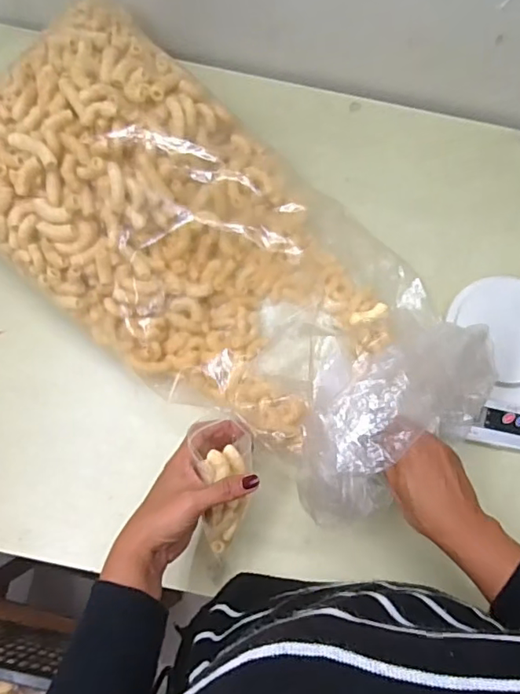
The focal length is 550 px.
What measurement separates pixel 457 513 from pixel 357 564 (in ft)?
0.525

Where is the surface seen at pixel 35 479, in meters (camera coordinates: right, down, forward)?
(-0.244, 0.147, 0.601)

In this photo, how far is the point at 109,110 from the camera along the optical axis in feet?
1.749

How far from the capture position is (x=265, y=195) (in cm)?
59.2

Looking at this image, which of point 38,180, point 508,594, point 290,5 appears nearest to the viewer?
point 508,594

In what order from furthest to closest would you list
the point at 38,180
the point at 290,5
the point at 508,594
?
1. the point at 290,5
2. the point at 38,180
3. the point at 508,594

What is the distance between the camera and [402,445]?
1.375 ft

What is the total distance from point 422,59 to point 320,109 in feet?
0.403

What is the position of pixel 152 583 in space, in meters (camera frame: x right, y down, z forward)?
(-0.088, 0.196, 0.439)

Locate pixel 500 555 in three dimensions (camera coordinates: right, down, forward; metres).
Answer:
(0.196, 0.171, 0.428)

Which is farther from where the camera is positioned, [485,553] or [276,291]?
[276,291]

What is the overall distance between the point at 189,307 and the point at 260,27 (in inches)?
12.31

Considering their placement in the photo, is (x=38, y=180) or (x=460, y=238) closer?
(x=38, y=180)

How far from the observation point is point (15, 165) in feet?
1.748

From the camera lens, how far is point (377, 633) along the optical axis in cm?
25.4

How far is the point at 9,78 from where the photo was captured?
55.7 cm

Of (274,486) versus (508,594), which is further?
(274,486)

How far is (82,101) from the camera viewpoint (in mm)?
537

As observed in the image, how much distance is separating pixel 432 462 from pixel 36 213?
1.404 ft

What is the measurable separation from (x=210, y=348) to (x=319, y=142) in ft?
0.935

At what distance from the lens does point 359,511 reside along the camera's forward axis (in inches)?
18.32

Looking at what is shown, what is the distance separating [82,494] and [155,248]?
0.893 ft

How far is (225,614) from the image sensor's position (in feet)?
1.576
